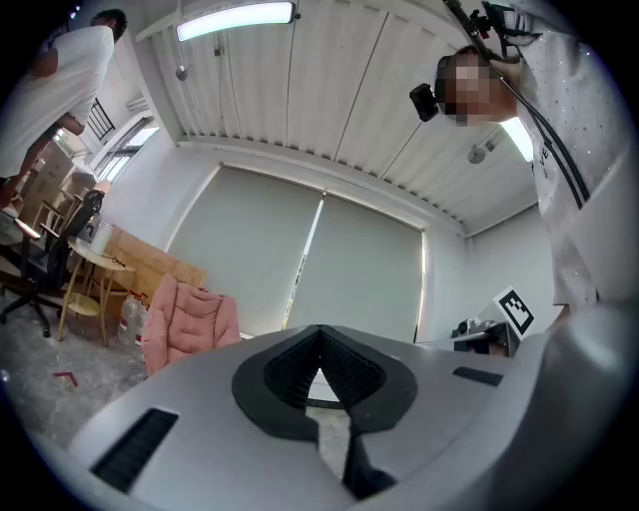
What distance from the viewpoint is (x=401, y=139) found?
134.8cm

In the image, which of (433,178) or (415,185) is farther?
(415,185)

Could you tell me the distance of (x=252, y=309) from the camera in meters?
1.459

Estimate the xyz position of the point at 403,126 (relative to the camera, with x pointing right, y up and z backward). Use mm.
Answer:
(917, 1370, -1204)

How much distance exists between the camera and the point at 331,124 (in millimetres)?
1436

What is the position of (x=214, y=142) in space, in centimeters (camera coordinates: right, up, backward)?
(-162.7, 173.4, -174.7)

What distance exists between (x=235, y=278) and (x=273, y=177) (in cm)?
149.7

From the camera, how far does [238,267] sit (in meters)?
1.567

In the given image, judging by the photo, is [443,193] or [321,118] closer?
[321,118]

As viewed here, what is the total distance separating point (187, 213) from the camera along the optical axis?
5.392 feet

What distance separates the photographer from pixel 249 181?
1.951 metres

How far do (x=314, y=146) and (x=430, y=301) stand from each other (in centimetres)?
259.0

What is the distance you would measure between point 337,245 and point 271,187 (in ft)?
4.051

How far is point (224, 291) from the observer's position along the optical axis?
4.794 ft

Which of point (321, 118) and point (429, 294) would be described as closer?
point (321, 118)

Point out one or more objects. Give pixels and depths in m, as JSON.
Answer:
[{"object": "chair", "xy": [189, 319], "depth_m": 0.838}]

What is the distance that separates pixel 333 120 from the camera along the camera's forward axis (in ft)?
4.550

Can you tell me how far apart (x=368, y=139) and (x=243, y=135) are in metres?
1.786
